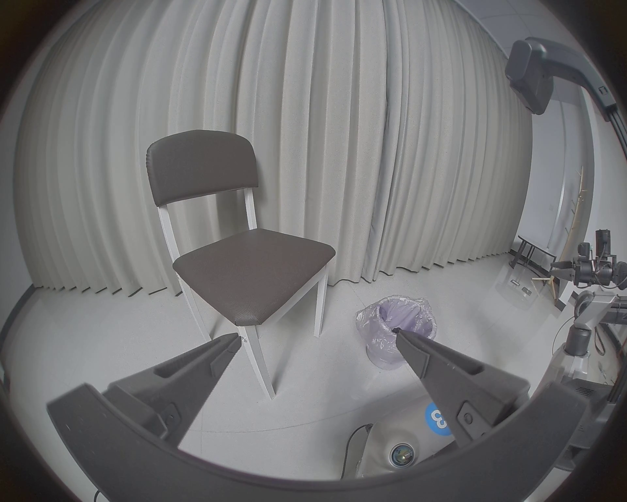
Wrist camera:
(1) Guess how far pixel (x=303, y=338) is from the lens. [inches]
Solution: Estimated at 27.8 inches.
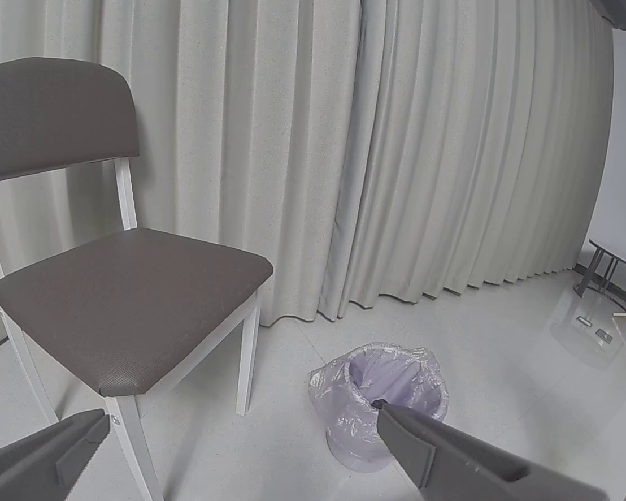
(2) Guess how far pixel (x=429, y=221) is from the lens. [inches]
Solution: Estimated at 49.8 inches.
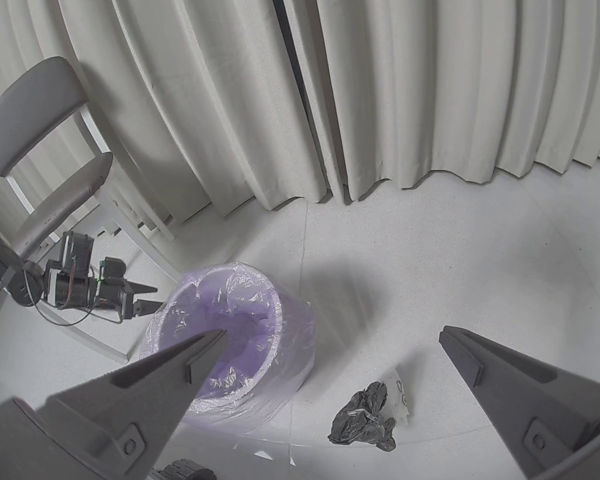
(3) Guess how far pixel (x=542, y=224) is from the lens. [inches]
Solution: Estimated at 18.7 inches.
